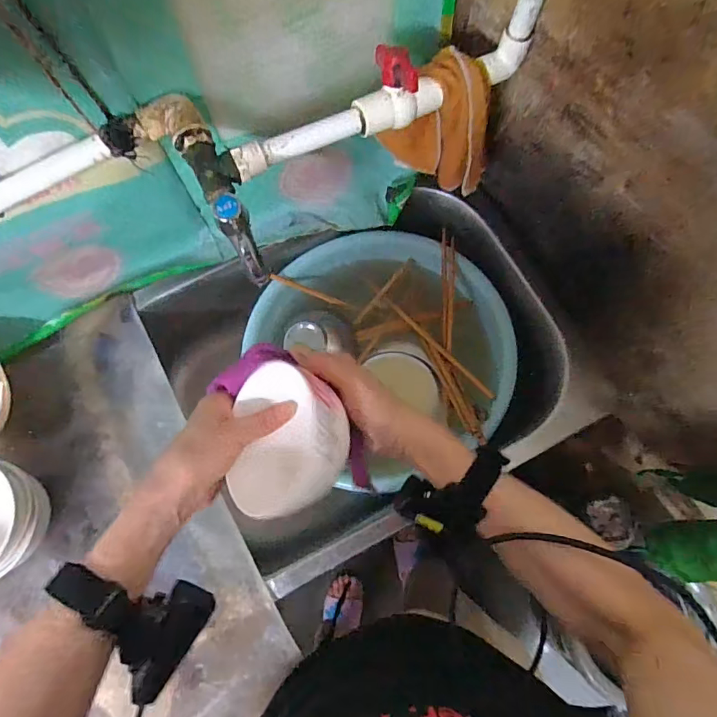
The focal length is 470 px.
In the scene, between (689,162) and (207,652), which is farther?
(207,652)

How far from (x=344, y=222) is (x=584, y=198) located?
28.3 centimetres

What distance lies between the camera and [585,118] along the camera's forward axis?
44.4cm

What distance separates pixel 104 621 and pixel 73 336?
0.37m

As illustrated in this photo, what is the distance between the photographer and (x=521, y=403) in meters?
0.58

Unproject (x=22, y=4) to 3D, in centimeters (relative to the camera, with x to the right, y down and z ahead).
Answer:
(-21.0, -22.2, 29.2)

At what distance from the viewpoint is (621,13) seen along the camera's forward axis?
0.36m

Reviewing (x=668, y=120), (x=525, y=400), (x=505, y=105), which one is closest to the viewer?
(x=668, y=120)

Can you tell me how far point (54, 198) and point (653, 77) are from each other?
520 mm

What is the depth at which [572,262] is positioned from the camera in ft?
1.85

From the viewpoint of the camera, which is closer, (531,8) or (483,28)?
(531,8)

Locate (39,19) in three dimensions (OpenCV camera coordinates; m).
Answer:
(-0.207, -0.220, 0.302)

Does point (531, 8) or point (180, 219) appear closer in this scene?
point (531, 8)

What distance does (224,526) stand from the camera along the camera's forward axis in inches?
19.45

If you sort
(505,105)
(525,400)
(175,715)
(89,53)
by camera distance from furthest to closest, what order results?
(525,400), (505,105), (175,715), (89,53)

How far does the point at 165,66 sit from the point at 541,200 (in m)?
0.42

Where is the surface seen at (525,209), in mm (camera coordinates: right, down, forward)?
(211, -188, 589)

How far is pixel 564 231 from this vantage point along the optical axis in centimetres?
55.2

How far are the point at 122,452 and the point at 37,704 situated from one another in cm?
27.3

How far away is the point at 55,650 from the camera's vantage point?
29.5 centimetres

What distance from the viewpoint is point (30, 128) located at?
14.48 inches

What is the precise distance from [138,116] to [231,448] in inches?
10.94

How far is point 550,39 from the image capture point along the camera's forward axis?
421 millimetres
